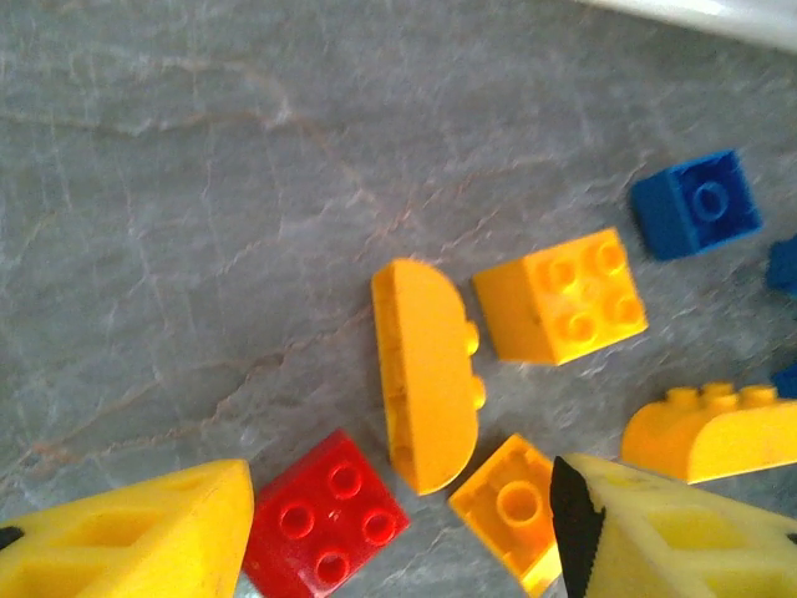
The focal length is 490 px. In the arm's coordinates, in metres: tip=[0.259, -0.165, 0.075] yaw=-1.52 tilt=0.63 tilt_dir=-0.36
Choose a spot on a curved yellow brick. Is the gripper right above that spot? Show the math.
Curved yellow brick: pixel (427, 341)
Where the gripper would land: (354, 441)
Offset right in the image: about 0.017 m
Offset up in the image: about 0.028 m
Image right, in the arm's axes = (cos(yaw), sin(yaw)) = (cos(-1.52), sin(-1.52)) = (0.051, -0.999)
Image up, in the arm's axes = (-sin(yaw), cos(yaw)) = (0.999, 0.051)
Move = offset right * image right + offset up * image up = 0.017 * (0.051, -0.999) + 0.028 * (0.999, 0.051) = (0.029, -0.016) m
New position = tip + move = (0.259, -0.165) + (0.029, -0.016) = (0.288, -0.181) m
Length of the move = sqrt(0.029^2 + (-0.016)^2) = 0.033 m
Lined up (within 0.02 m)? 0.033 >= 0.02, so no
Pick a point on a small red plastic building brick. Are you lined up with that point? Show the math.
Small red plastic building brick: pixel (328, 513)
Where the gripper would land: (354, 441)
Offset right in the image: about -0.008 m
Offset up in the image: about -0.019 m
Image right, in the arm's axes = (cos(yaw), sin(yaw)) = (cos(-1.52), sin(-1.52)) = (0.051, -0.999)
Image up, in the arm's axes = (-sin(yaw), cos(yaw)) = (0.999, 0.051)
Move = offset right * image right + offset up * image up = -0.008 * (0.051, -0.999) + (-0.019) * (0.999, 0.051) = (-0.019, 0.007) m
New position = tip + move = (0.259, -0.165) + (-0.019, 0.007) = (0.240, -0.158) m
Length of the move = sqrt((-0.019)^2 + 0.007^2) = 0.02025 m
Lined up (within 0.02 m)? 0.02025 >= 0.02, so no
